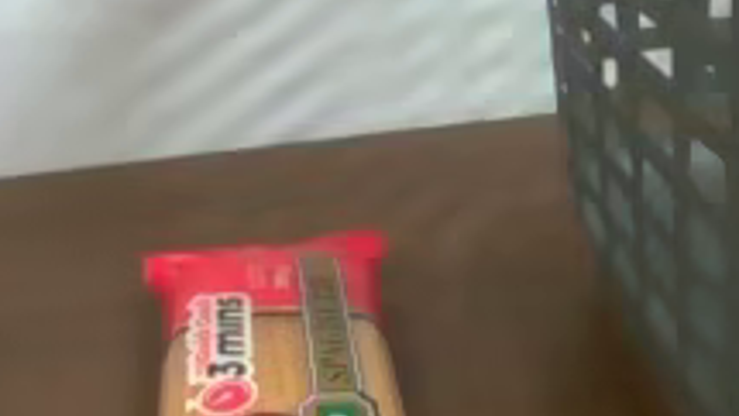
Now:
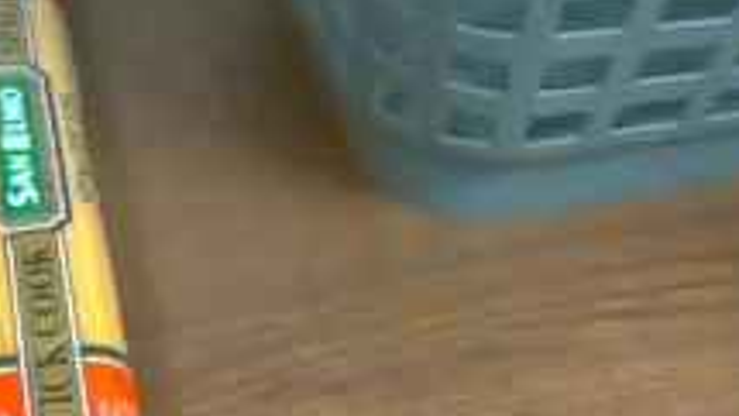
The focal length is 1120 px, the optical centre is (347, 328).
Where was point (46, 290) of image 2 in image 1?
out of view
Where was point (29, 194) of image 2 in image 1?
out of view
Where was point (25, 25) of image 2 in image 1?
[352, 353]
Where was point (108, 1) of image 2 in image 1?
[429, 329]
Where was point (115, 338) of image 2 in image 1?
out of view
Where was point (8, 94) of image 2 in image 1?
out of view
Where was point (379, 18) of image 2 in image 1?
out of view
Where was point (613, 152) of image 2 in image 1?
out of view
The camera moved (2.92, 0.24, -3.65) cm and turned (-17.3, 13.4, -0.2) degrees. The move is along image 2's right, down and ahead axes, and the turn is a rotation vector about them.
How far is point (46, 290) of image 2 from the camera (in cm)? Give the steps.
Match in image 1: out of view, so can't triangulate
Depth ≈ 32.8 cm
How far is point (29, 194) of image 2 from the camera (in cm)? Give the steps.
Match in image 1: out of view, so can't triangulate
Depth ≈ 35.2 cm
